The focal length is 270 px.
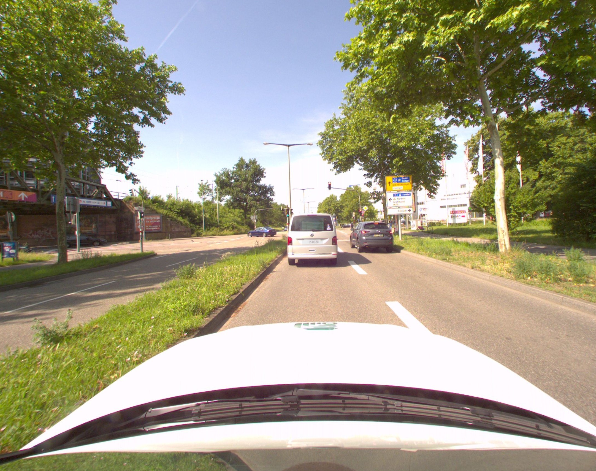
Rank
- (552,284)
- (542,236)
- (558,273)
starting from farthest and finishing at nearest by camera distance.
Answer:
(542,236) → (558,273) → (552,284)

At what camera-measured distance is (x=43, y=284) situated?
9761mm

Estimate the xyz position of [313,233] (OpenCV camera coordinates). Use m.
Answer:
(0.60, -0.06, 9.61)

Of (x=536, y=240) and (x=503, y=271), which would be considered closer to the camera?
(x=503, y=271)

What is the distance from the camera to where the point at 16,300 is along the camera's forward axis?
7286mm

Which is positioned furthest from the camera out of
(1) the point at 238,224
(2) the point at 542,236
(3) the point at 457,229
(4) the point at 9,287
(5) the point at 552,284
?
(1) the point at 238,224

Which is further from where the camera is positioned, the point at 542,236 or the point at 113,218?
the point at 113,218

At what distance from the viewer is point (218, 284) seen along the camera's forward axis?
5900 millimetres

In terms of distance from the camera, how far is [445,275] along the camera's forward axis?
7396 mm

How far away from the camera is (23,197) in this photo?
96.3 ft

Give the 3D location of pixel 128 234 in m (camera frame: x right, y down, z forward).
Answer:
(-26.30, -0.30, 43.35)

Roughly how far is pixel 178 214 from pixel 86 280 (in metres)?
42.5

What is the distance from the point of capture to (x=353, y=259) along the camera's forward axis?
11.3 meters

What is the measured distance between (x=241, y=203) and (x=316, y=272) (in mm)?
70754

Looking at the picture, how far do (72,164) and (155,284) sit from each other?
1347cm

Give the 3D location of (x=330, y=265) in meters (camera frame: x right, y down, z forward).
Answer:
(1.24, 1.09, 9.76)

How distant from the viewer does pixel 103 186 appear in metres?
40.2

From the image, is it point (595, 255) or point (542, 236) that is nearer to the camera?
point (595, 255)

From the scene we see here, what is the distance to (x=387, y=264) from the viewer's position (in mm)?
9621

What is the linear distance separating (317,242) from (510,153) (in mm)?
10032

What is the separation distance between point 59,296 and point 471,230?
3003cm

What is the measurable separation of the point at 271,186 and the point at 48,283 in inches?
2806

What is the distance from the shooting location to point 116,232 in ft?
140
